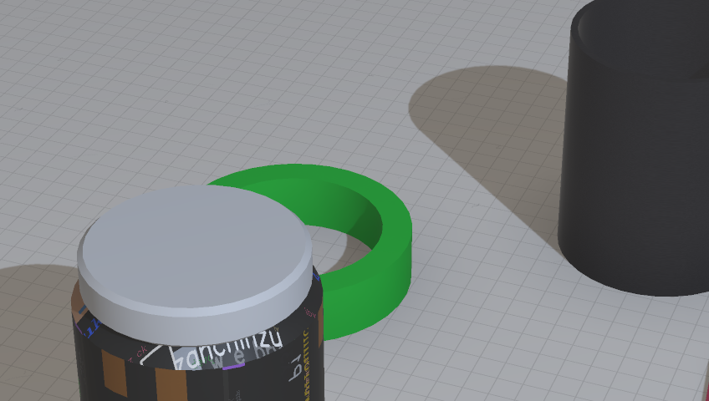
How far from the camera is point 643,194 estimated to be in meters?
0.779

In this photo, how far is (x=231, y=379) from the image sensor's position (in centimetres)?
60.6

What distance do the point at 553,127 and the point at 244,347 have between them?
351 mm

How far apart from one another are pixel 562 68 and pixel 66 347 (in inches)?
12.66

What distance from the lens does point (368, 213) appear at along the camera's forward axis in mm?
826

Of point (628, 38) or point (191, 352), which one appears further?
point (628, 38)

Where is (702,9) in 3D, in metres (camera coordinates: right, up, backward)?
(0.148, 0.081, -0.818)

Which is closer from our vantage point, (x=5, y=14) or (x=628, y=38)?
(x=628, y=38)

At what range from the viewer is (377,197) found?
824mm

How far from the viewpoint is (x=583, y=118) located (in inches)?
30.84

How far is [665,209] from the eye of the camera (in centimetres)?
78.0

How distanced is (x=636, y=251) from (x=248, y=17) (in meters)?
0.308

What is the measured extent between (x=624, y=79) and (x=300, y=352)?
0.680 feet

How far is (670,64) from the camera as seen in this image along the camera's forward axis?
0.835 meters

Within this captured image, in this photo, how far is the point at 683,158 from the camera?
0.767m

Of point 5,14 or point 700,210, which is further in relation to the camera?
point 5,14

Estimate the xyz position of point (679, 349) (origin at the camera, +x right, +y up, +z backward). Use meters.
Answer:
(0.130, -0.060, -0.772)
